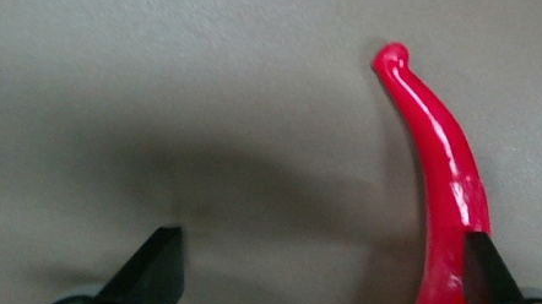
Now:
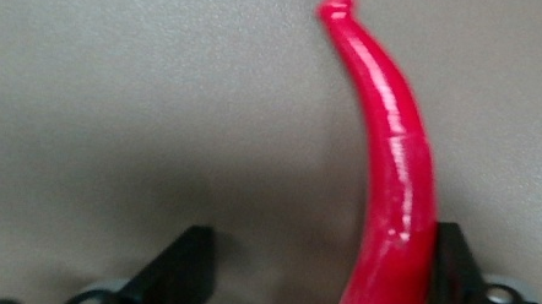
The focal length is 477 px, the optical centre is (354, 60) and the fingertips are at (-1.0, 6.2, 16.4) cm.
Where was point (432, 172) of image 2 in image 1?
[488, 211]
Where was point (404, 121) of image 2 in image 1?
[461, 166]
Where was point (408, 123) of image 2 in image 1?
[465, 167]
